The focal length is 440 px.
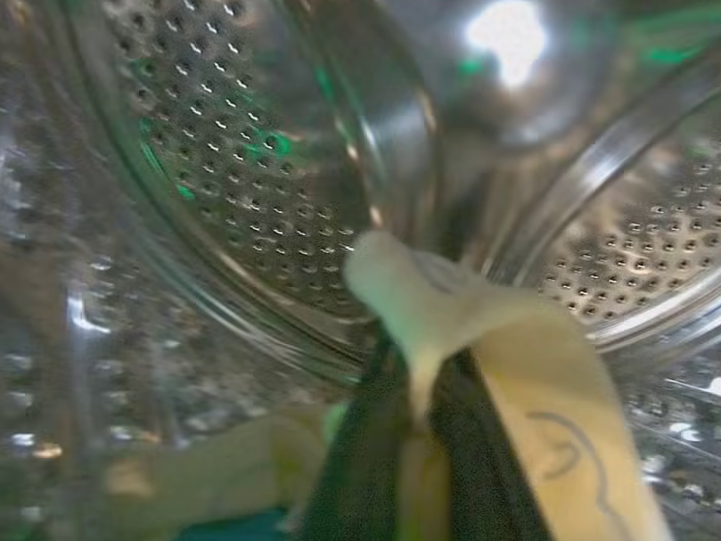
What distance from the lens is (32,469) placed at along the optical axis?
0.145 meters

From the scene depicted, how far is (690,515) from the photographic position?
6.84 inches

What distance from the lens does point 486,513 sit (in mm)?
57

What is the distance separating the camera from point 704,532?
166 mm
